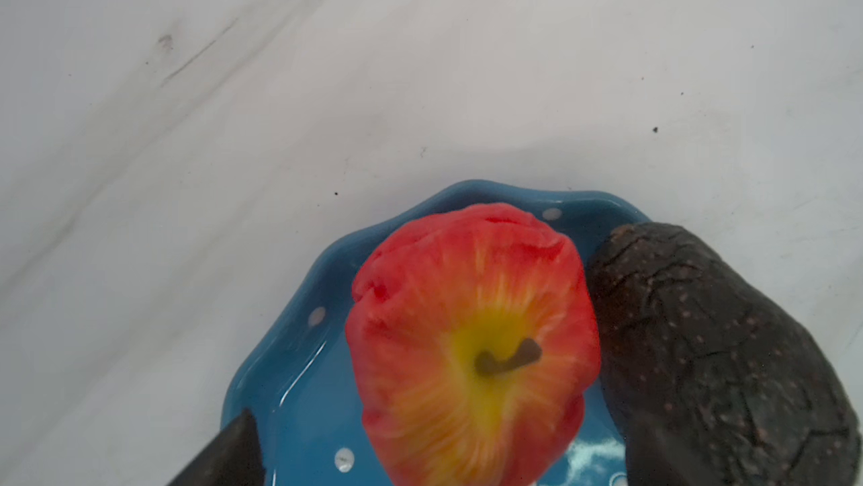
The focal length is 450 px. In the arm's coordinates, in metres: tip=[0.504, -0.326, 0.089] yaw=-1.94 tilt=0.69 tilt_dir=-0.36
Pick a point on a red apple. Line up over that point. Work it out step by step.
Red apple: pixel (470, 350)
Going straight down, the gripper lands at: (445, 440)
Offset right in the picture ≈ 0.005 m
Offset up in the picture ≈ 0.017 m
Picture right, in the arm's axes = (cos(yaw), sin(yaw)) = (cos(-1.94), sin(-1.94)) = (-0.361, -0.933)
Picture up, in the arm's axes = (-sin(yaw), cos(yaw)) = (0.933, -0.361)
Move = offset right × picture right + offset up × picture up = 0.005 × (-0.361, -0.933) + 0.017 × (0.933, -0.361) = (0.014, -0.011) m
New position = tip + move = (0.504, -0.326) + (0.014, -0.011) = (0.518, -0.337) m
Distance to move = √(0.014² + (-0.011)²) = 0.018 m
Lined up to begin with (within 0.02 m)? 0.018 < 0.02, so yes
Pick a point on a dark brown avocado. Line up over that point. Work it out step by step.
Dark brown avocado: pixel (728, 370)
Going straight down, the gripper lands at: (445, 440)
Offset right in the picture ≈ 0.066 m
Offset up in the picture ≈ 0.012 m
Picture right, in the arm's axes = (cos(yaw), sin(yaw)) = (cos(-1.94), sin(-1.94)) = (-0.361, -0.933)
Picture up, in the arm's axes = (-sin(yaw), cos(yaw)) = (0.933, -0.361)
Move = offset right × picture right + offset up × picture up = 0.066 × (-0.361, -0.933) + 0.012 × (0.933, -0.361) = (-0.013, -0.066) m
New position = tip + move = (0.504, -0.326) + (-0.013, -0.066) = (0.491, -0.392) m
Distance to move = √((-0.013)² + (-0.066)²) = 0.067 m
Lined up to begin with (within 0.02 m)? 0.067 ≥ 0.02, so no
